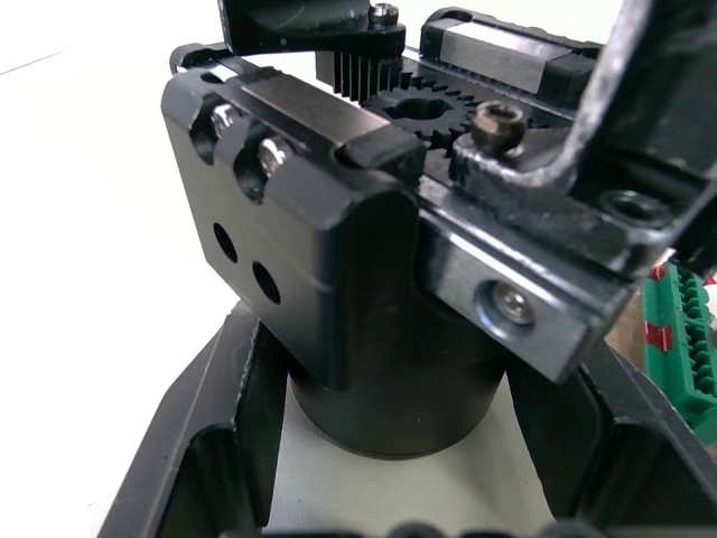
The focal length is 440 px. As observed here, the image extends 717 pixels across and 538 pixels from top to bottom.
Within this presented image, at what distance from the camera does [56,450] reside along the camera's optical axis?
3.30 inches

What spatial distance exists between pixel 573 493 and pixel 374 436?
3.2 centimetres

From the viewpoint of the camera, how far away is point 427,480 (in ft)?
0.28

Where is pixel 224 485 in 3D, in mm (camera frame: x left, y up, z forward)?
(18, -30, 61)

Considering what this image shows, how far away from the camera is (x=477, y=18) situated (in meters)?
0.07

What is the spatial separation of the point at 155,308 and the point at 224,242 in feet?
0.18

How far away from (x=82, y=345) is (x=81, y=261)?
0.095 feet

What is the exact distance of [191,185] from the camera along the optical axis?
63 millimetres

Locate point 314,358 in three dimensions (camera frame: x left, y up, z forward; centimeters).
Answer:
(0.5, -1.2, 5.7)

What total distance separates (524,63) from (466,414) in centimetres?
5.8

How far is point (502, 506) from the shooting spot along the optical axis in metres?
0.08

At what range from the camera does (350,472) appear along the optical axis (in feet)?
0.28

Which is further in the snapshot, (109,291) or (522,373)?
(109,291)

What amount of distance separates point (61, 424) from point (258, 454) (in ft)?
0.16

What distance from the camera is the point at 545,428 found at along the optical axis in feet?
0.24

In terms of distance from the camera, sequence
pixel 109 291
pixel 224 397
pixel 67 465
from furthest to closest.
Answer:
pixel 109 291 → pixel 67 465 → pixel 224 397

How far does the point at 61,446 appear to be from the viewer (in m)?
0.08

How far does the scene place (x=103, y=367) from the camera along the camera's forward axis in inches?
3.80

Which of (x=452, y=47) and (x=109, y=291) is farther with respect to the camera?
(x=109, y=291)

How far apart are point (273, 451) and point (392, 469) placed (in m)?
0.03

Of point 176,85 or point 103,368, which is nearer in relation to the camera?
point 176,85

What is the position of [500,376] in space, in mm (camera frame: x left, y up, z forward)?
(-26, -20, 80)

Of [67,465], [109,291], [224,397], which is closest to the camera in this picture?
[224,397]
